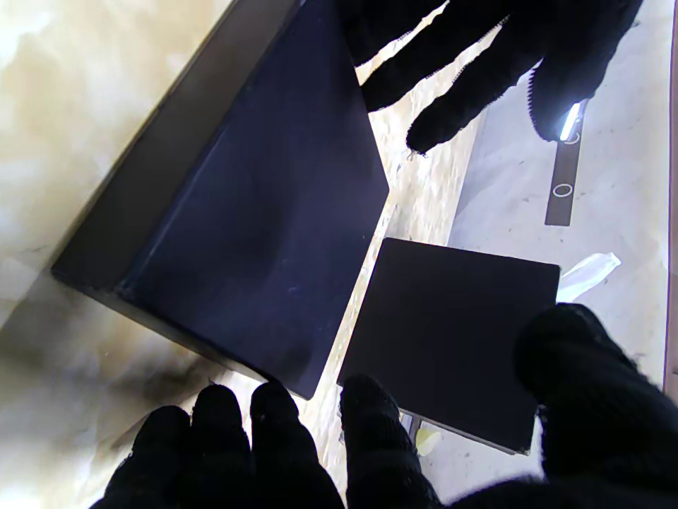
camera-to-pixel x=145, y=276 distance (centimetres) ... 9.7
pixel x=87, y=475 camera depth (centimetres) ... 13.2
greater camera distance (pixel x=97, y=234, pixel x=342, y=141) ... pixel x=342, y=141
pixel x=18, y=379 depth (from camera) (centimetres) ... 10.6
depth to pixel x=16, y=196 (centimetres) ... 9.8
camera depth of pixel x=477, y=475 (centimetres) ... 58.7
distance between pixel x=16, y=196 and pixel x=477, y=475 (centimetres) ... 66.7
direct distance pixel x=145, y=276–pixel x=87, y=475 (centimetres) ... 9.1
